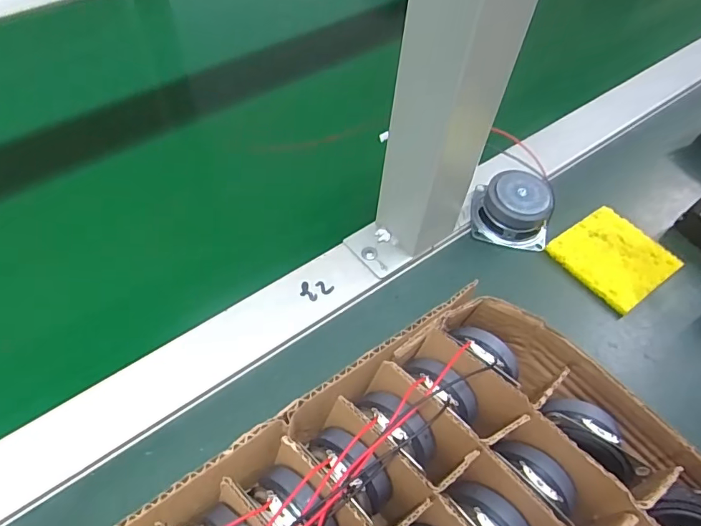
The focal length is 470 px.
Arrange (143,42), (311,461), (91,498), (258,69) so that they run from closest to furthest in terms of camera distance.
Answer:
(311,461)
(91,498)
(258,69)
(143,42)

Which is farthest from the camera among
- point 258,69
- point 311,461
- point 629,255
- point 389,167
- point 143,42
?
point 143,42

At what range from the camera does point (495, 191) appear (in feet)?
1.065

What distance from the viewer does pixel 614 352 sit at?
0.982 feet

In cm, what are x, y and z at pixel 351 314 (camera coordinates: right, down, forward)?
(0.0, 3.3, 28.6)

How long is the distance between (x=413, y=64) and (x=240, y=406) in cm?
19.8

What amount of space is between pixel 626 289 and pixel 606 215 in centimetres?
6.2

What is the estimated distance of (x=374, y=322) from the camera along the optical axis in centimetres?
28.5

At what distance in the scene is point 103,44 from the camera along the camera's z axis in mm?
475

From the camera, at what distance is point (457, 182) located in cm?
29.3

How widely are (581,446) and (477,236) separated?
164mm

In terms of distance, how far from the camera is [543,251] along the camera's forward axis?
32.8cm

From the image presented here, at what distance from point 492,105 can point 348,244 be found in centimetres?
12.2

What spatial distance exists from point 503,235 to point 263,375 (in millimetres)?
186

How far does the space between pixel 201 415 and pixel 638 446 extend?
22.3 centimetres

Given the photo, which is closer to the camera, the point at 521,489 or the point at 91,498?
the point at 521,489

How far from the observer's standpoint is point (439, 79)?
243mm

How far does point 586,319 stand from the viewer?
0.311 m

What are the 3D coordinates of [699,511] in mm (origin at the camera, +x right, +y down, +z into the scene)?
(145, 104, 189)

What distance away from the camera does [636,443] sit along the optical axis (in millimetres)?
228

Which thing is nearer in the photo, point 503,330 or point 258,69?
point 503,330

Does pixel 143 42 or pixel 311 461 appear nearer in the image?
pixel 311 461

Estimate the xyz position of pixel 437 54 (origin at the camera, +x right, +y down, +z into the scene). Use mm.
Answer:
(41, -97, 238)
